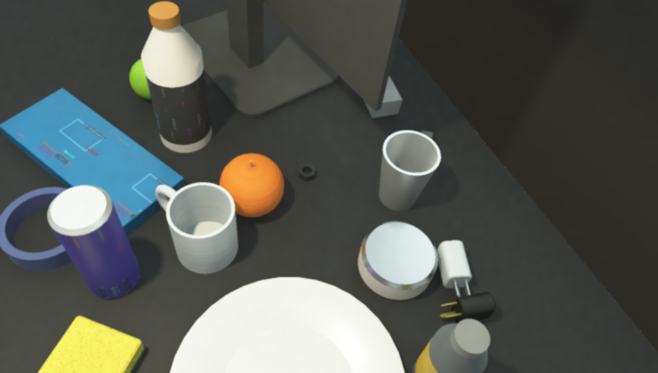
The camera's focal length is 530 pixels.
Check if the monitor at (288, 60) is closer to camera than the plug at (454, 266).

no

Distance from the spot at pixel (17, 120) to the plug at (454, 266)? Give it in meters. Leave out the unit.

0.554

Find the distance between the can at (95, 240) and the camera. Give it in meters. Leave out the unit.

0.459

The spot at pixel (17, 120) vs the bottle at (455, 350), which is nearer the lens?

bottle at (455, 350)

